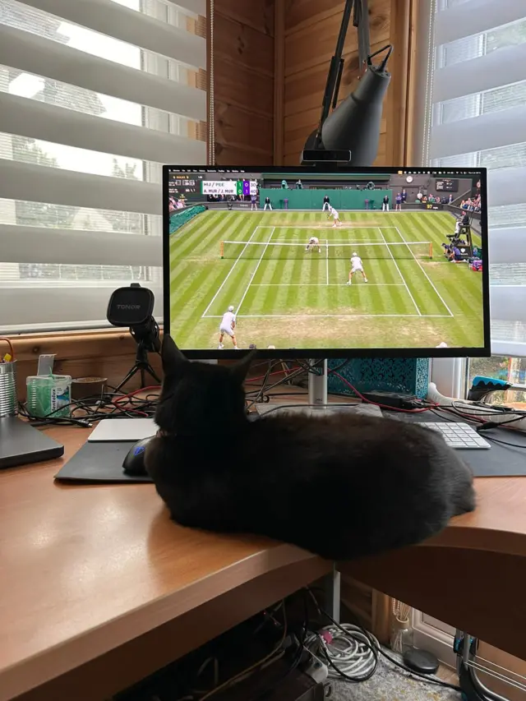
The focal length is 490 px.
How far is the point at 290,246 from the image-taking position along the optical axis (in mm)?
1085

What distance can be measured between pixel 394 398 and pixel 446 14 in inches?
47.0

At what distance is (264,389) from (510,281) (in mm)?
769

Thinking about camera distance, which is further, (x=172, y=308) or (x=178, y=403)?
(x=172, y=308)

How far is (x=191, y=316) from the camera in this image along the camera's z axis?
106 centimetres

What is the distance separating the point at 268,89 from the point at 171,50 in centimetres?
49

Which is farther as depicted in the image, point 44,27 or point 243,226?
point 44,27

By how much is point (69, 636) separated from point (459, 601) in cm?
89

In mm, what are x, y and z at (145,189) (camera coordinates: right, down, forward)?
(-365, -501, 1539)

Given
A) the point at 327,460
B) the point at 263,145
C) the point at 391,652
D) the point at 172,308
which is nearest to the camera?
the point at 327,460

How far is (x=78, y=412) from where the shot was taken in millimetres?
1187

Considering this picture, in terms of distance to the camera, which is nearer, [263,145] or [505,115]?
[505,115]

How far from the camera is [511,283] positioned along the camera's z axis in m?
1.41

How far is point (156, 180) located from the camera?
1624 millimetres

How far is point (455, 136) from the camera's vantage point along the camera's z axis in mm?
1480

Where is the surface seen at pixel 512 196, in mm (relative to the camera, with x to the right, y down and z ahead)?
(697, -429, 1381)

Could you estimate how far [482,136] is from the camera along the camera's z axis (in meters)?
1.43

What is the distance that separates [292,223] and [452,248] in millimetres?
358

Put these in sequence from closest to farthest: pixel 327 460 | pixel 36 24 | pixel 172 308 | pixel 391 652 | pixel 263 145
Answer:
pixel 327 460, pixel 172 308, pixel 36 24, pixel 391 652, pixel 263 145

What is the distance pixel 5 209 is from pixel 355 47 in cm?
125

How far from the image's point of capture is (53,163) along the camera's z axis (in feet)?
4.61

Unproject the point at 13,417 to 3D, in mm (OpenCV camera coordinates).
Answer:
(-541, 146, 1072)

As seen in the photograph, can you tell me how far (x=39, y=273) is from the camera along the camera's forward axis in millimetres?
1402
